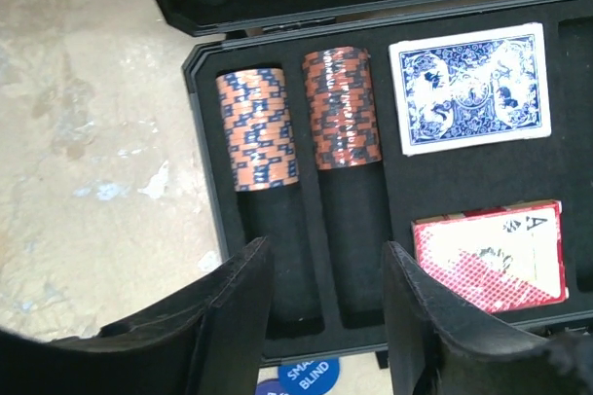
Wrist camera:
Query: Give me the width of the glossy blue deck at 471,87, please. Use metres. A rough figure will do. Answer in JSON.
Result: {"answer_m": 0.09}
Query: How far away from the viewer does the mottled table at 76,137 sit? Use metres. A rough figure will do. Answer in JSON.
Result: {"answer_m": 0.30}
Query: Give the 3D distance separating the red deck at 492,254 and the briefcase at 205,137. Use metres. A rough figure will do. Answer in JSON.
Result: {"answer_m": 0.19}
Query: What's the distance from my viewpoint to the red deck at 492,254? Use metres. A rough figure will do. Answer in JSON.
Result: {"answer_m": 0.26}
